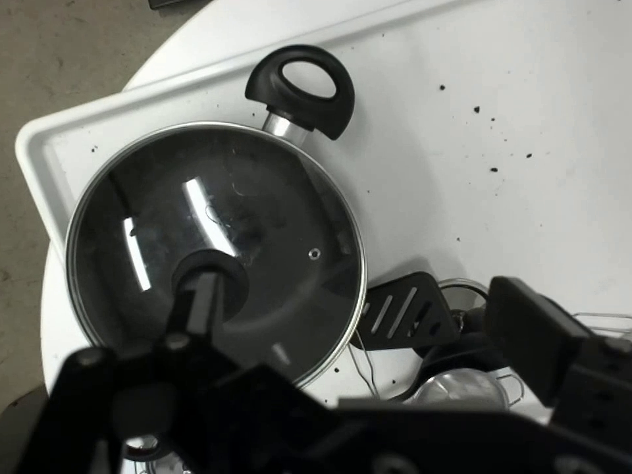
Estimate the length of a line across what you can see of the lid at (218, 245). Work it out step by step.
Real size ~ 23.9 cm
Endpoints: (74, 216), (365, 275)
Size in pixels = sqrt((365 - 74)**2 + (275 - 216)**2) = 297 px
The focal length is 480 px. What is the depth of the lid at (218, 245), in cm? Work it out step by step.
Distance = focal length * real size / size in pixels = 480 * 23.9 / 297 = 38.6 cm
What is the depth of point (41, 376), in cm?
134.8
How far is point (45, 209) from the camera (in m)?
0.471
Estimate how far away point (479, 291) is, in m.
0.489
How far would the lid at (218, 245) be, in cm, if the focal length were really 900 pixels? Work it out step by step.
Distance = focal length * real size / size in pixels = 900 * 23.9 / 297 = 72.4 cm
